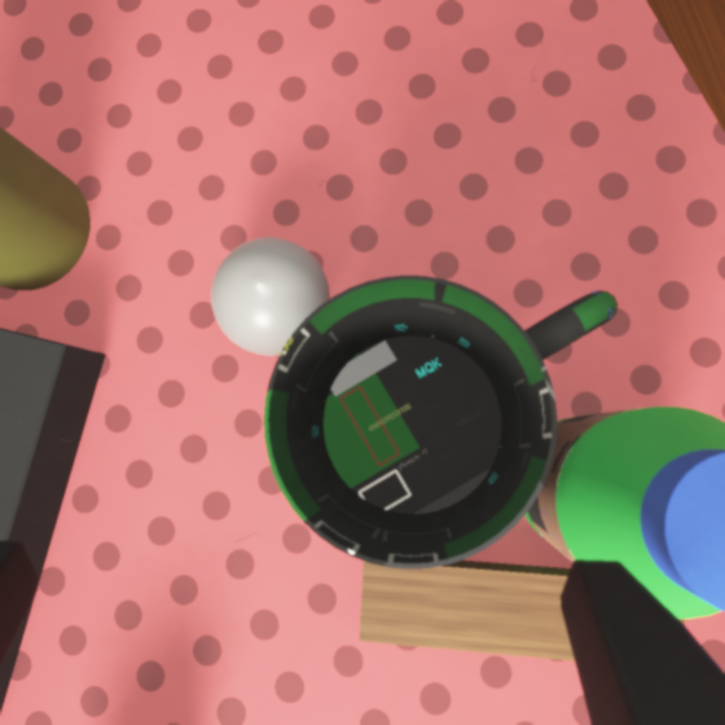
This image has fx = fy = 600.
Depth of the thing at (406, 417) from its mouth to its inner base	71mm
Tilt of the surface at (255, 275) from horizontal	8°
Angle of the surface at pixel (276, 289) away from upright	69°
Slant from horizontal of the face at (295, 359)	88°
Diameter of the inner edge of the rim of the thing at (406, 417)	74mm
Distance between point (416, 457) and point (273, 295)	81mm
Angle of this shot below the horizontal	81°
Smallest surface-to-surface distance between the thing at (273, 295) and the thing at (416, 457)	10mm
